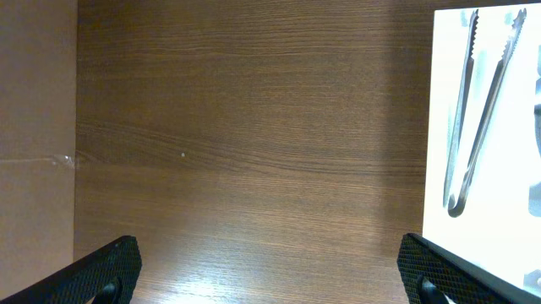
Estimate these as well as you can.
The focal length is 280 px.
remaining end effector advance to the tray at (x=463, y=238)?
18.5 centimetres.
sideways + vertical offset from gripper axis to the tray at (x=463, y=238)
23.8 centimetres right; 17.2 centimetres down.
